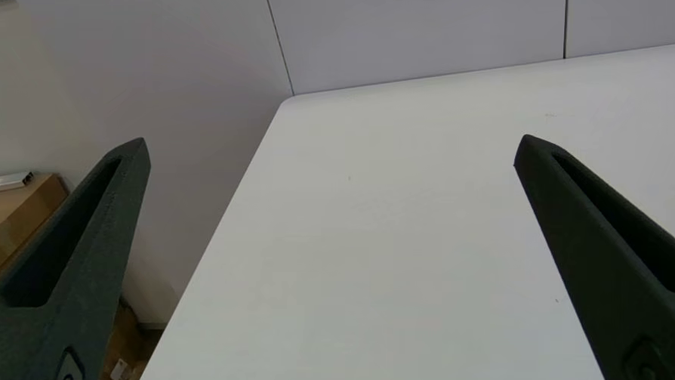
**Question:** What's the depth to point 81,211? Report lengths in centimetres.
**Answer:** 9.2 centimetres

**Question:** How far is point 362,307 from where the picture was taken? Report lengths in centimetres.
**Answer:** 40.5 centimetres

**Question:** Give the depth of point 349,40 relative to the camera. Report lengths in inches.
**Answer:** 28.6 inches

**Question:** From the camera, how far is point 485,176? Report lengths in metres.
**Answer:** 0.515 metres

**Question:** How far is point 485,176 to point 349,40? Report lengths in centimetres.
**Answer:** 32.6 centimetres

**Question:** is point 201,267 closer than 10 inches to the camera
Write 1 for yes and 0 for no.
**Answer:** 0

